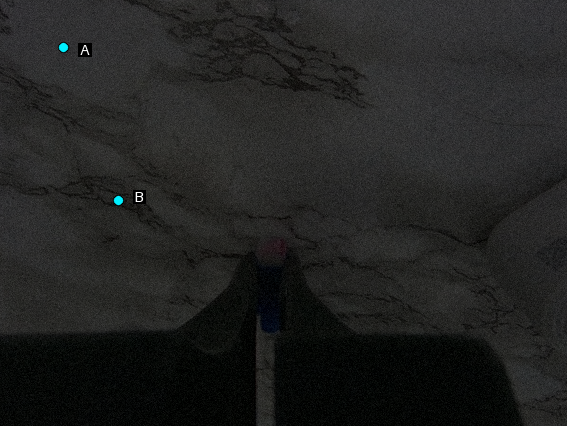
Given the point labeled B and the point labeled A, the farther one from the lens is the point labeled B.
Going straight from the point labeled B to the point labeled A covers 5.6 cm.
